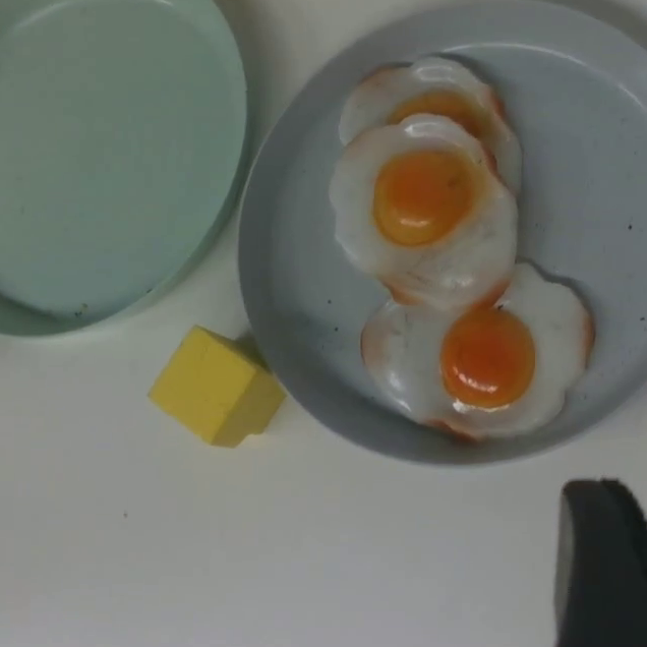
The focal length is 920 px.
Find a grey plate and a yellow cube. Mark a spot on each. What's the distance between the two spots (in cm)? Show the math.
Grey plate: pixel (621, 176), depth ≈ 35.3 cm
Yellow cube: pixel (214, 390), depth ≈ 35.1 cm
Offset in the image plane ≈ 17.6 cm
Depth offset = 35.3 - 35.1 = 0.2 cm
Total distance = √(offset in the image plane² + depth offset²) = √(17.6² + 0.2²) = 17.6 cm
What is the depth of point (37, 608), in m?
0.397
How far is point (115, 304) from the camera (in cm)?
41.3
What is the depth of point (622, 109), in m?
0.359
